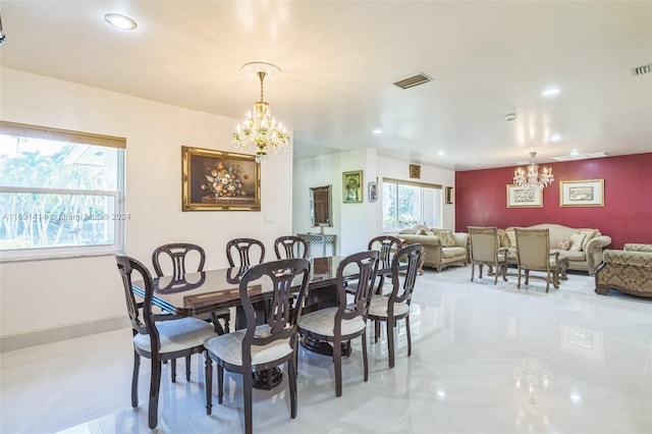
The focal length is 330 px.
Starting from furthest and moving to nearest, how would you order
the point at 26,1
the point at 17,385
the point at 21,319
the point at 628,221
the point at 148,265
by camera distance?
1. the point at 628,221
2. the point at 148,265
3. the point at 21,319
4. the point at 17,385
5. the point at 26,1

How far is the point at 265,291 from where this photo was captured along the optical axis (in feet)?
6.92

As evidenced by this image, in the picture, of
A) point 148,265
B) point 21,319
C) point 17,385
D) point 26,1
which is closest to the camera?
point 26,1

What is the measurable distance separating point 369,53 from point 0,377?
3.81 meters

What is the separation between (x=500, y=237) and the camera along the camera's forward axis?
7.79m

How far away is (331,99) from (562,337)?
3.47 m

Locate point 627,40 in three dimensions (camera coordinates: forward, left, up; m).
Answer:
(2.43, -2.24, 1.32)

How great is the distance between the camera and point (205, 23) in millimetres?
2211

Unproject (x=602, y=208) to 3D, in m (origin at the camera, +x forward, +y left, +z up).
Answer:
(7.41, -6.28, 0.20)

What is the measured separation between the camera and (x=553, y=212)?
8.06m

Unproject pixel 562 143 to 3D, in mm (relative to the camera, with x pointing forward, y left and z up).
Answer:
(5914, -4292, 1338)

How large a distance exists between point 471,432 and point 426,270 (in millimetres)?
5493

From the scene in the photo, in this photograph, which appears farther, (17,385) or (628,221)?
(628,221)

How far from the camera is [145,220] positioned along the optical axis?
371 cm

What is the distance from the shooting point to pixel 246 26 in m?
2.25

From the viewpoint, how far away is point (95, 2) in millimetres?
1990

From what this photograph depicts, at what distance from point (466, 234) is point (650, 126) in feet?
12.4

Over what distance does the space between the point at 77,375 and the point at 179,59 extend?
8.64ft

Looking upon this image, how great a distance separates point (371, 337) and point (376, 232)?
3.63m

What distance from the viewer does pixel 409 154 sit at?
7152 millimetres

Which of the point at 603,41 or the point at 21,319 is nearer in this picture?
the point at 603,41

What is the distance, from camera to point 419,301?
4652 mm

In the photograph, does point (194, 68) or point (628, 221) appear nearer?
point (194, 68)
